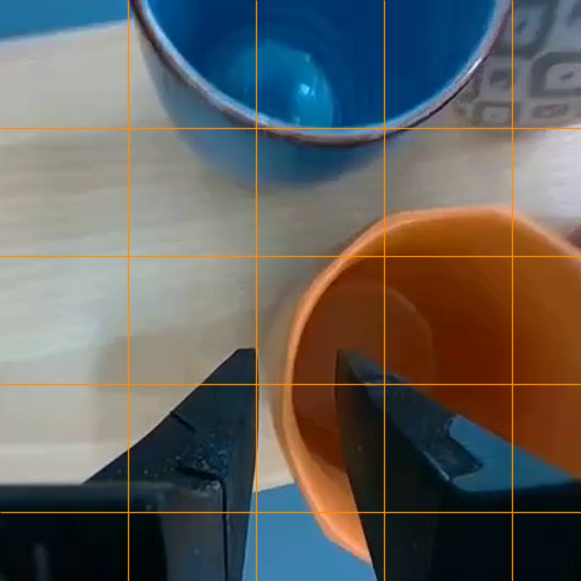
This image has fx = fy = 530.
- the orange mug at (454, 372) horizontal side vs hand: Right.
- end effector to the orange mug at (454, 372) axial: 7.6 cm.
